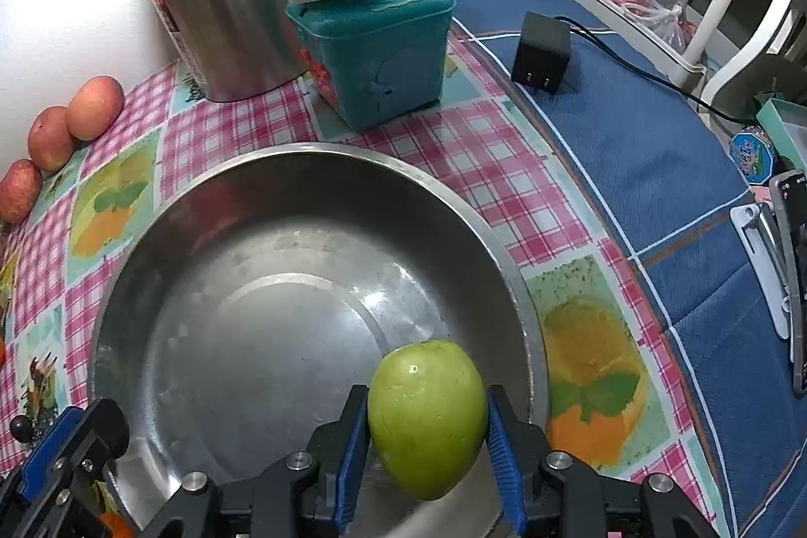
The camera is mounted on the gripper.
Q: Someone ordered these by distance from the lens, farthest first: the green fruit at column 427, row 396, then the black adapter. Is that correct or wrong?
A: wrong
Q: Scanning this photo from bottom to top, which do you reach first, the black adapter or the green fruit at column 427, row 396?
A: the green fruit
